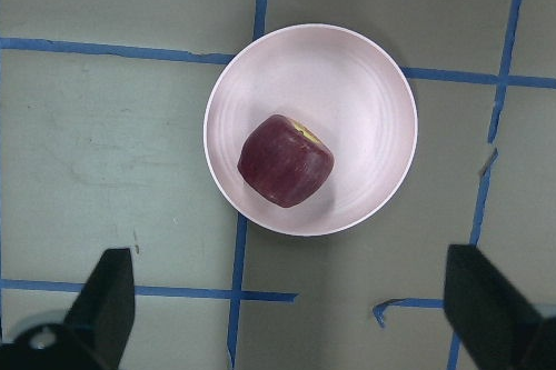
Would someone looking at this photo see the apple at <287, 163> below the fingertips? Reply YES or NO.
NO
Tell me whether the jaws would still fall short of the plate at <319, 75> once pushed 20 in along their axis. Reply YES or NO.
NO
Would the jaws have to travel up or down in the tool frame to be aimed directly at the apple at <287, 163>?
Down
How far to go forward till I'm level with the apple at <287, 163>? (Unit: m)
About 0.26 m
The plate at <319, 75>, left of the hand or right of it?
Right
